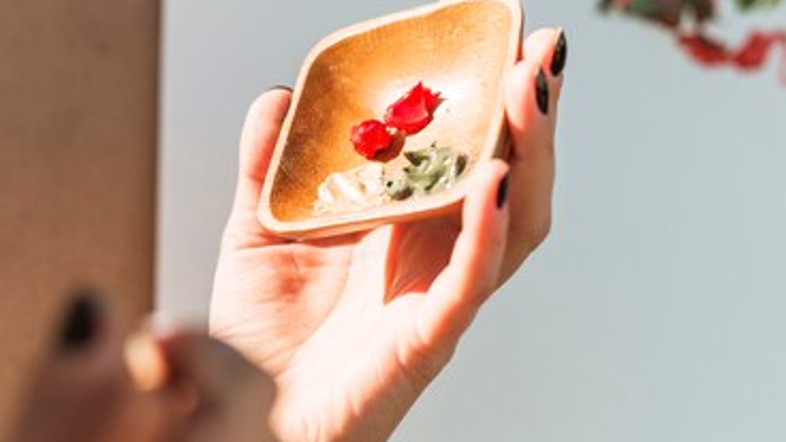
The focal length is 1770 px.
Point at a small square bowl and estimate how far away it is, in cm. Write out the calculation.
Position in the image: (376, 82)
Opposite edges: (261, 212), (520, 5)
Size in pixels = sqrt((520 - 261)^2 + (212 - 5)^2) = 332 px
Actual size: about 10.5 cm
Distance = focal length * actual size / size in pixels = 1770 * 10.5 / 332 = 56.0 cm
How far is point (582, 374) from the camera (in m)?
0.75
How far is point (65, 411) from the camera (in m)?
0.31
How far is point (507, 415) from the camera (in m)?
0.73
